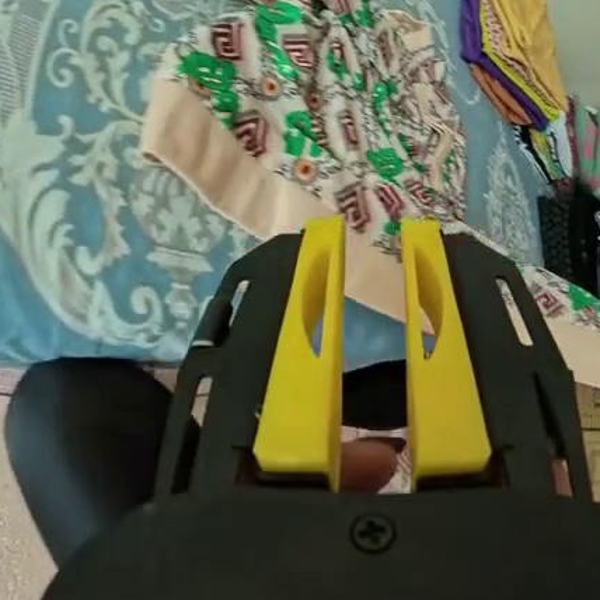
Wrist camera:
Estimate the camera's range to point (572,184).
About 103.0 cm from the camera.
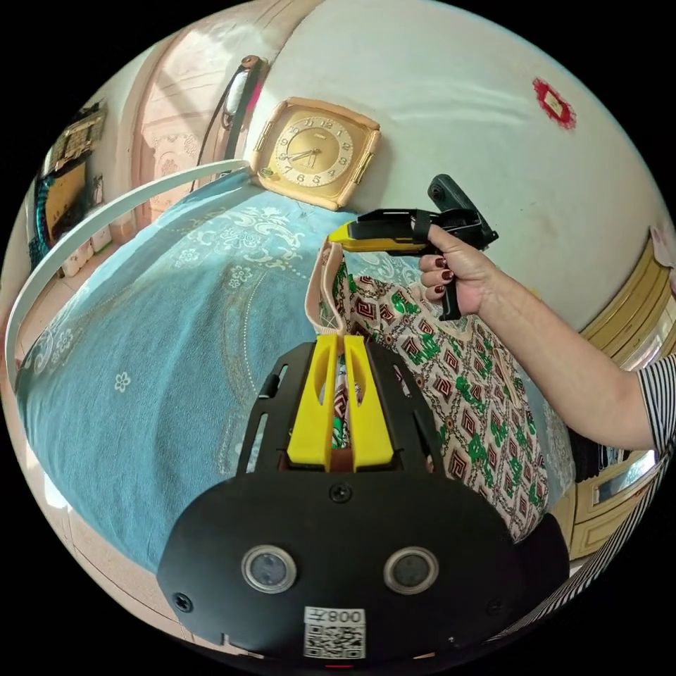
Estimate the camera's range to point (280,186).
About 56.6 cm from the camera.
